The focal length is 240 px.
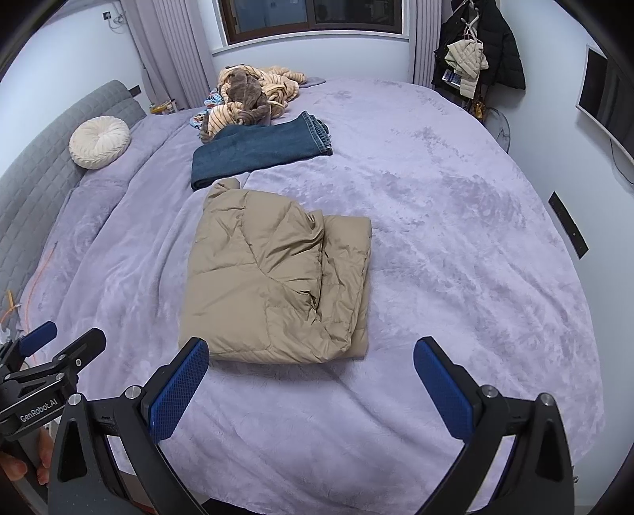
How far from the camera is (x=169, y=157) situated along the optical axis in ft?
2.42

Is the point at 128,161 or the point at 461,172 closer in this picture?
the point at 461,172

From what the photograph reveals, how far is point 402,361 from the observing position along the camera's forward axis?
32.6cm

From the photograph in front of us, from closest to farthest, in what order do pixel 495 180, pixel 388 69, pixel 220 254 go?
1. pixel 220 254
2. pixel 495 180
3. pixel 388 69

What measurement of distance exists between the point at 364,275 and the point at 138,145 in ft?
4.41

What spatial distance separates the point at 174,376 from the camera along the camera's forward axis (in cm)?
7.9

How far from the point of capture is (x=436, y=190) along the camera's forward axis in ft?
1.72

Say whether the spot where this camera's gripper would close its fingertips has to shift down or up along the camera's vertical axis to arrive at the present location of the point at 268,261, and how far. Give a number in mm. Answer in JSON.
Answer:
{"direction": "up", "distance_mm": 47}

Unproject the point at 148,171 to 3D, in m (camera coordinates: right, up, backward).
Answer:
(-0.596, 0.362, -0.703)

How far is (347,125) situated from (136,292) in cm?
84.8

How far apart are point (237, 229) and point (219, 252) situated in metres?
0.05

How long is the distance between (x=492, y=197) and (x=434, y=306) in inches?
15.71

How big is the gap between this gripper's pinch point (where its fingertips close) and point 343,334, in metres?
0.16

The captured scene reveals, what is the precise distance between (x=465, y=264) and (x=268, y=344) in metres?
0.39

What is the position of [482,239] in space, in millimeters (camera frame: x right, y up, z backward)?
(373, 65, -430)

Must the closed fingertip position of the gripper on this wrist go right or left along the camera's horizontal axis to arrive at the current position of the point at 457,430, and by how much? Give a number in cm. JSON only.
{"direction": "right", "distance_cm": 5.3}

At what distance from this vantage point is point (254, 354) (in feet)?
0.90

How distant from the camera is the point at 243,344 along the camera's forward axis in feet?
0.92

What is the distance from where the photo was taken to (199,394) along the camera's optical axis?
1.076 feet

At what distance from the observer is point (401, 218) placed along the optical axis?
476 mm

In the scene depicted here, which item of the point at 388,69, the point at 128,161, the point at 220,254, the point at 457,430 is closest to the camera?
the point at 457,430

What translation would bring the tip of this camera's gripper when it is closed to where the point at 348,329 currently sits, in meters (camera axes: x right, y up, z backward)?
(0.044, -0.035, -0.153)

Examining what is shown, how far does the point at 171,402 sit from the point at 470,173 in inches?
31.16

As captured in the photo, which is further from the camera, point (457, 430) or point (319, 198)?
point (319, 198)

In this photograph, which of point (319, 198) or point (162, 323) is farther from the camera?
point (319, 198)

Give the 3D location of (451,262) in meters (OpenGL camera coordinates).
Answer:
(0.270, 0.014, -0.409)

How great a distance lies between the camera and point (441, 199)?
1.658 ft
